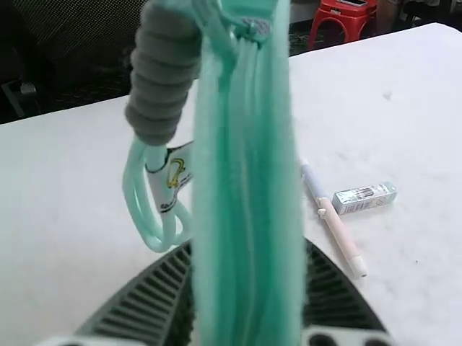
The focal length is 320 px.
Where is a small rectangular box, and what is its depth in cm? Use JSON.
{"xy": [364, 197], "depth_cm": 30.5}
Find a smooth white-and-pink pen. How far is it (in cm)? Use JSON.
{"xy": [332, 220], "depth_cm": 29.4}
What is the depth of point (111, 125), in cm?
40.9
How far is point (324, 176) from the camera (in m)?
0.345
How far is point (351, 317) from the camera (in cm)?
8.5
